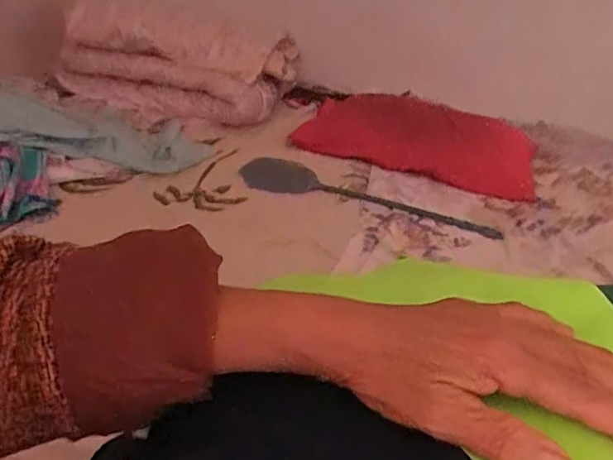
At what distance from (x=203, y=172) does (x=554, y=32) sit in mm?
1242

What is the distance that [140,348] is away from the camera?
283 millimetres

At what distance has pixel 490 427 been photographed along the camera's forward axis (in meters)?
0.240

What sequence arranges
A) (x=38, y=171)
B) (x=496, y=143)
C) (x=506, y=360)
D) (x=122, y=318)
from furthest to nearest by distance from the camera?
(x=496, y=143)
(x=38, y=171)
(x=122, y=318)
(x=506, y=360)

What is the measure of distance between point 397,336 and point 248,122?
4.010 feet

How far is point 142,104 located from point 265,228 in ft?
1.686

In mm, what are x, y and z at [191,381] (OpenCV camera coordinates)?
(-57, 75, 287)

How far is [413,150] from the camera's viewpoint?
125.1 cm

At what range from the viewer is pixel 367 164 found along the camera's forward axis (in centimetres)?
127.4

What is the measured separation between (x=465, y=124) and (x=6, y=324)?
113.0 centimetres

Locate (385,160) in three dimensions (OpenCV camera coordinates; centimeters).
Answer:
(17.2, -15.2, 126.6)

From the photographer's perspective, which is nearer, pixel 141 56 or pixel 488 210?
pixel 488 210

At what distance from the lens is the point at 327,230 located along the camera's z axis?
1072 mm

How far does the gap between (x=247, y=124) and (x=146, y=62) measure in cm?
29.2

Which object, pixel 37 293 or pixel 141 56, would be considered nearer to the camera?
pixel 37 293

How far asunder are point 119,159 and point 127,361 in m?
1.030

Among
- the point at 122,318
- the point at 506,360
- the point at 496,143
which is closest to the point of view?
the point at 506,360

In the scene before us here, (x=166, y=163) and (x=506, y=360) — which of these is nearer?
(x=506, y=360)

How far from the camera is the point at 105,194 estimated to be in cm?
107.4

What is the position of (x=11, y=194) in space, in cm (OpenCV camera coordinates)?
(-47.8, -5.7, 93.7)

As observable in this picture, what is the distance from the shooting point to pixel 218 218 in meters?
1.055

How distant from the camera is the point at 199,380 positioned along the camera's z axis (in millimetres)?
287

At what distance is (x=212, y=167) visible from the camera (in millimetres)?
1217
